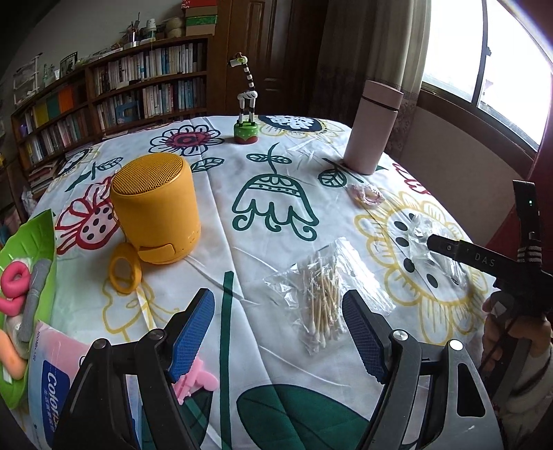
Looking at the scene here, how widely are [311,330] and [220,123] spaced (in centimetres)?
44.3

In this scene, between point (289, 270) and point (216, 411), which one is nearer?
point (216, 411)

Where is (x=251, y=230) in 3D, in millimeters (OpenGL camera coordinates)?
(-26, 4, -215)

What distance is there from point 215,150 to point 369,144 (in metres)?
0.253

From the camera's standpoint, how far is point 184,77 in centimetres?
95.3

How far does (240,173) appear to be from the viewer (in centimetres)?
28.0

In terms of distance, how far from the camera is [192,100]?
3.622ft

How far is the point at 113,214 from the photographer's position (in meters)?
0.204

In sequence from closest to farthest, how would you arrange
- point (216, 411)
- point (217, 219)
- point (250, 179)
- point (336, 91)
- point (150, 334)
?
point (150, 334) → point (216, 411) → point (217, 219) → point (250, 179) → point (336, 91)

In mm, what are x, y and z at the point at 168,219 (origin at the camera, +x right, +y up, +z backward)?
(-79, 11, -140)

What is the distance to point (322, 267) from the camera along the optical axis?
18.7 cm

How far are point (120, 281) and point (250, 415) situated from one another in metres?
0.155

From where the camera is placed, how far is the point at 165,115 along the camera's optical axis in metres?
1.067

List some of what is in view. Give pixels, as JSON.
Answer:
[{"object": "pink ring", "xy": [13, 287]}]

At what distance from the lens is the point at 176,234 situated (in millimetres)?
154

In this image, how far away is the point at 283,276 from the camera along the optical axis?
18.4 centimetres

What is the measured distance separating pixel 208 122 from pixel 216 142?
120 mm

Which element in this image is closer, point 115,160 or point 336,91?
point 115,160
